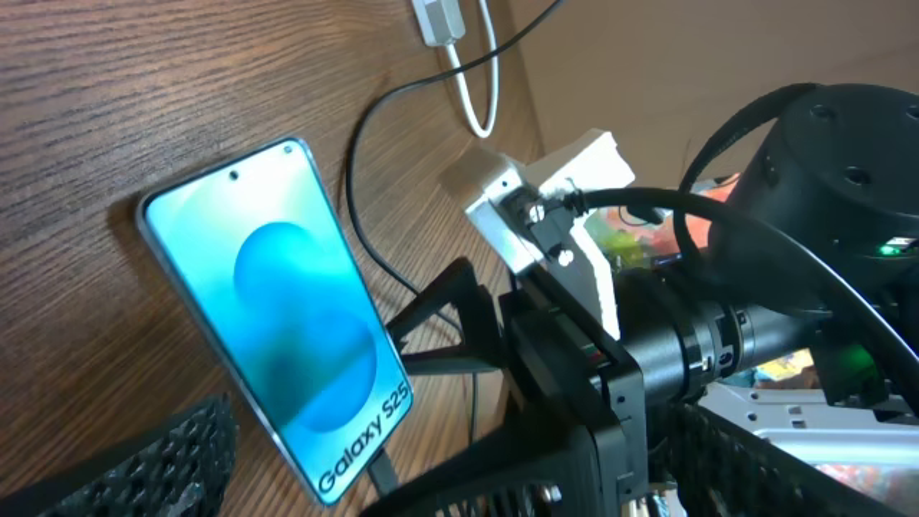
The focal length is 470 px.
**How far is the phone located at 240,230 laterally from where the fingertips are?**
79 mm left.

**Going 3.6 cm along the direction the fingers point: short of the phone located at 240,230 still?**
Yes.

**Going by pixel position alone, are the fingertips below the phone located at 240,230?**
Yes.

